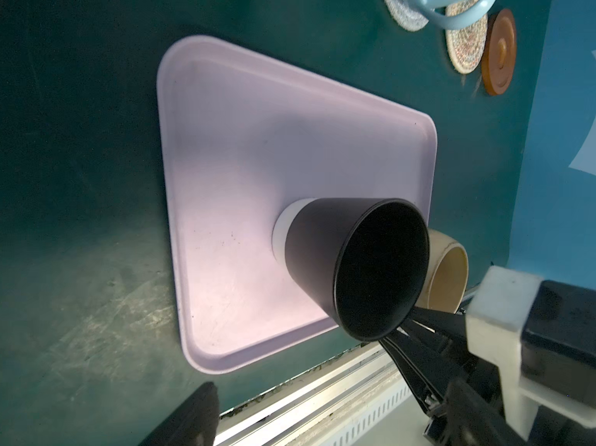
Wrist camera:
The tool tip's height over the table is 139 mm.
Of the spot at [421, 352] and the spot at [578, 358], the spot at [578, 358] is higher.
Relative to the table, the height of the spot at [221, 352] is 0 mm.
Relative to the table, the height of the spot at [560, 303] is 185 mm.
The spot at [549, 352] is 187 mm above the table.
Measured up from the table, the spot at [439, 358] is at 130 mm.
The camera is 200 mm above the table.
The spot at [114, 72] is 0 mm above the table.
